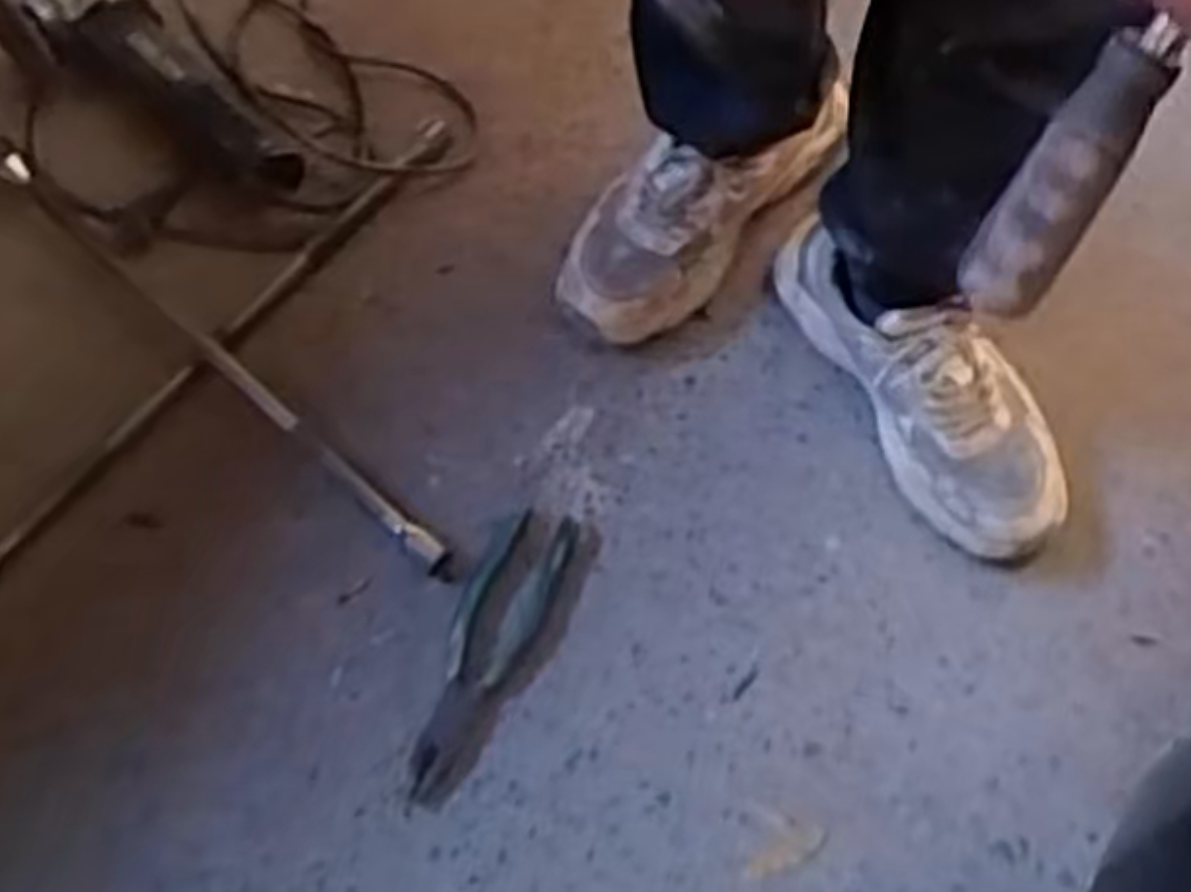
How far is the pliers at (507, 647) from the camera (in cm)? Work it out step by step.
Edge pixels: (563, 515), (428, 803)
Actual size across the view ≈ 21.9 cm
Size in pixels = √((563 - 428)² + (803 - 515)²) = 318 px
Focal length ≈ 1400 px
Distance from the camera = focal length · actual size / size in pixels = 1400 · 21.9 / 318 = 96.4 cm
